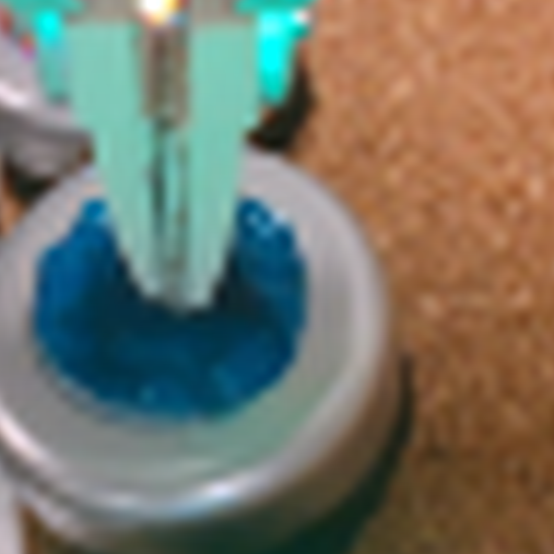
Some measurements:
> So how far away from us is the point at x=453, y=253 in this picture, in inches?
9.2 inches
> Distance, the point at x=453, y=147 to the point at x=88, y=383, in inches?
3.9 inches
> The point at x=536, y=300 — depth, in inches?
8.9 inches
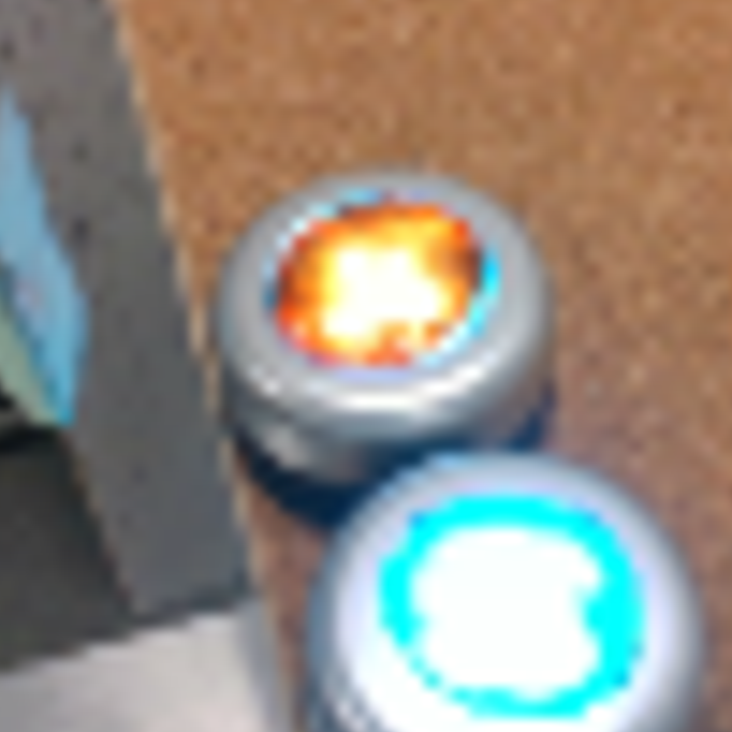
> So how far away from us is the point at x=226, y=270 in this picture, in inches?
12.1 inches
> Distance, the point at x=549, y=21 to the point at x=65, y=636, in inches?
58.7 inches
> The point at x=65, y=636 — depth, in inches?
70.5 inches
